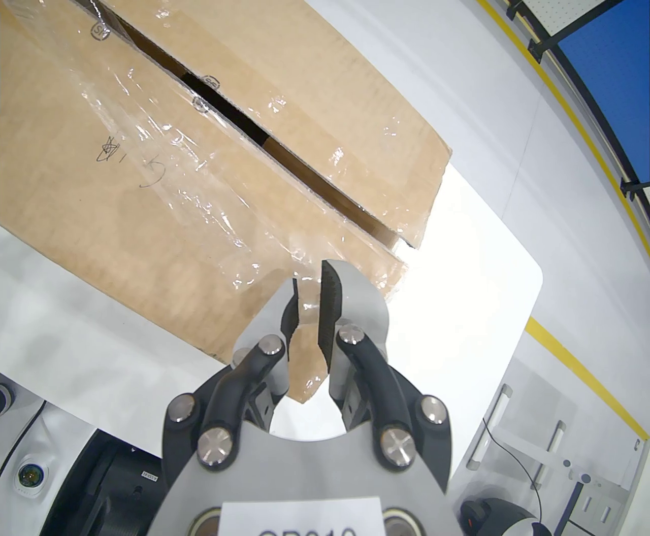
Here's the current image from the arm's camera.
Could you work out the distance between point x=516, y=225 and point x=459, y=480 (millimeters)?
1406 millimeters

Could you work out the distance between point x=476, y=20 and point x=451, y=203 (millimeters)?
1843 millimeters

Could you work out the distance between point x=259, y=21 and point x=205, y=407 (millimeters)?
210 millimeters

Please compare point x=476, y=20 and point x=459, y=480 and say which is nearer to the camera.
point x=459, y=480

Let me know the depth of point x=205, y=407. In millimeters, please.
70 millimeters

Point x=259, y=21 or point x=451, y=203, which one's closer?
point x=259, y=21

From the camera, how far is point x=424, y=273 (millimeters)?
406 millimeters

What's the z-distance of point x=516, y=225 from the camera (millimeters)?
1393 millimeters

